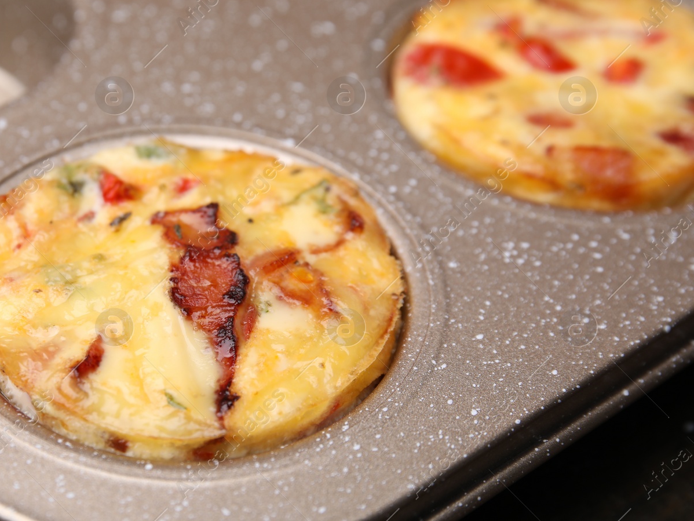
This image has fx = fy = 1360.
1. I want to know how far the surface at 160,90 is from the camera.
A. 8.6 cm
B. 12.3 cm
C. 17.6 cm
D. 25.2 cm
D
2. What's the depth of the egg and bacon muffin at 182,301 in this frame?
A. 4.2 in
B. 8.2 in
B
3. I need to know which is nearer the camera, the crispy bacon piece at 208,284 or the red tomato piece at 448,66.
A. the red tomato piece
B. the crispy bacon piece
B
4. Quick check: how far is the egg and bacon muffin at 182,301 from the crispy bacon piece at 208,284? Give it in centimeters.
0.5 cm
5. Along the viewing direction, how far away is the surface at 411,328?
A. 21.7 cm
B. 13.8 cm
A
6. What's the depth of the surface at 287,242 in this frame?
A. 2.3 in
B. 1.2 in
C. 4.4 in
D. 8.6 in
D
